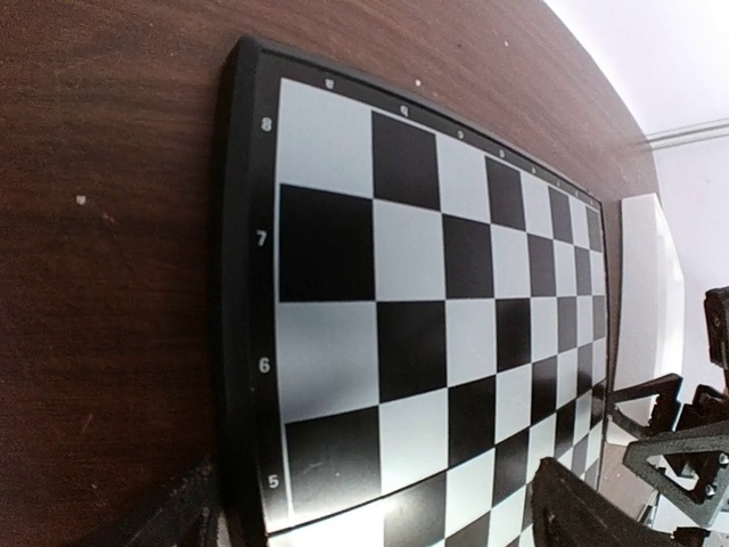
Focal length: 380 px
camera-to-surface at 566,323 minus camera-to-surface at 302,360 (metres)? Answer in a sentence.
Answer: The distance from the camera to the surface at 566,323 minus the distance to the surface at 302,360 comes out to 0.112 m.
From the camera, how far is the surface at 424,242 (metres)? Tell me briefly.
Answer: The surface at 424,242 sits 0.136 m from the camera.
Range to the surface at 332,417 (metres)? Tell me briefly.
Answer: The scene depth at the surface at 332,417 is 0.106 m.
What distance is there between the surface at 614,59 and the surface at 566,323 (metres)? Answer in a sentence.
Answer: The distance from the surface at 614,59 to the surface at 566,323 is 0.453 m.
